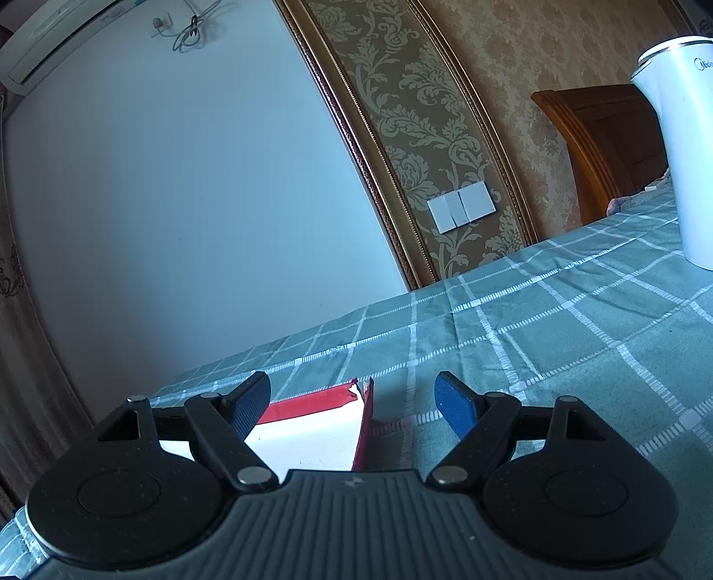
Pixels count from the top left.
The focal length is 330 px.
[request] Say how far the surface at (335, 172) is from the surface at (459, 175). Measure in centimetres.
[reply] Approximately 32.5cm.
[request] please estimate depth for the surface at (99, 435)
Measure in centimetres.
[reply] The camera is 6.0cm from the surface at (99, 435).
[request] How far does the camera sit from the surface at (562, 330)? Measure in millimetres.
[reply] Around 261mm.
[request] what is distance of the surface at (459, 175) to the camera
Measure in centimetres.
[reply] Around 79.3cm.
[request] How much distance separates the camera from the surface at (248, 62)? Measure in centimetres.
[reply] Maybe 77.2cm.
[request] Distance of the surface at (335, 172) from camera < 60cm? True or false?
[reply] false
